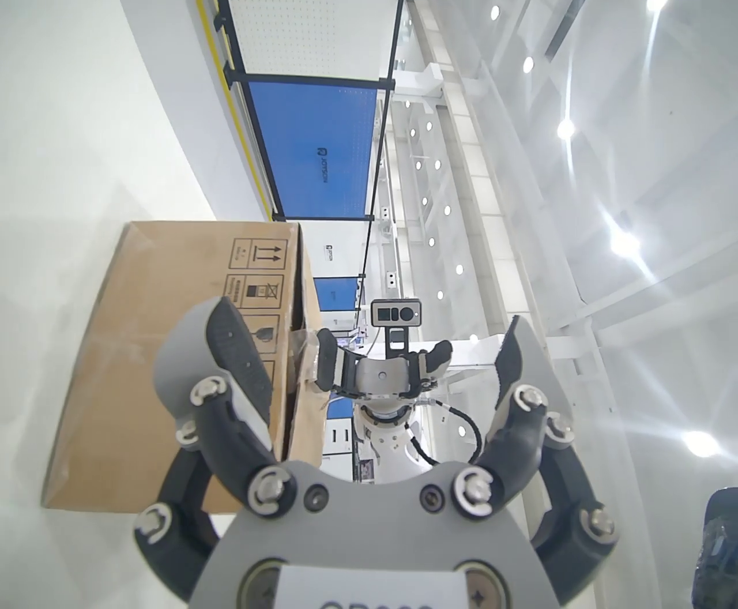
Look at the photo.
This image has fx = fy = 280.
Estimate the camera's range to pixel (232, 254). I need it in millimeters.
230 mm.
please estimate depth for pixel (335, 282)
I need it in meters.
4.272 m.
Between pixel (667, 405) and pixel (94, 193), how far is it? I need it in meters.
4.657 m.
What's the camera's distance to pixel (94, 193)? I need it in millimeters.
216 mm.
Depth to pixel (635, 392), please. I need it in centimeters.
339.3 cm.
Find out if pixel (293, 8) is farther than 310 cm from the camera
No.
